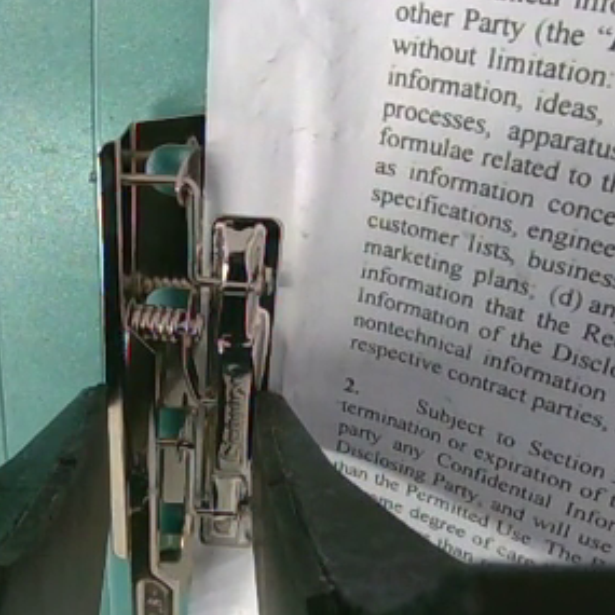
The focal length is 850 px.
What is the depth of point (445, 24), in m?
0.110
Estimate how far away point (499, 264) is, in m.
0.119
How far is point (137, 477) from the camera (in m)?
0.151
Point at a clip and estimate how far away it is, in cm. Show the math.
Pixel: (188, 301)
Endpoints: (107, 376), (266, 371)
Size in pixels = sqrt((266 - 107)**2 + (376 - 371)**2) = 159 px
Actual size ~ 2.6 cm
Distance = focal length * actual size / size in pixels = 850 * 2.6 / 159 = 13.9 cm
